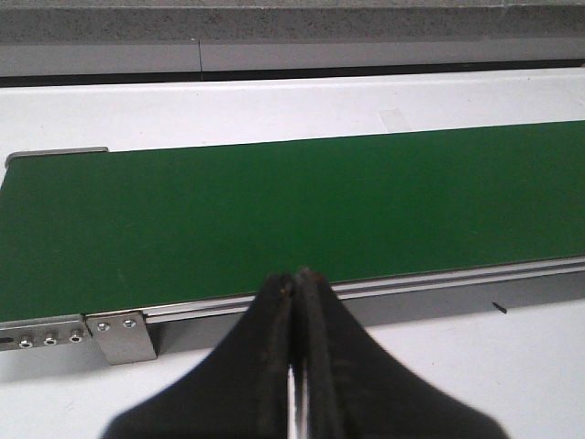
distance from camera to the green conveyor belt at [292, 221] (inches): 13.4
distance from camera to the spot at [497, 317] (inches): 14.9
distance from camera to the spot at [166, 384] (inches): 12.8
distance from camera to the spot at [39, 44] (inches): 19.6
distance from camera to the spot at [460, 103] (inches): 22.5
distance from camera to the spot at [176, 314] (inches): 11.8
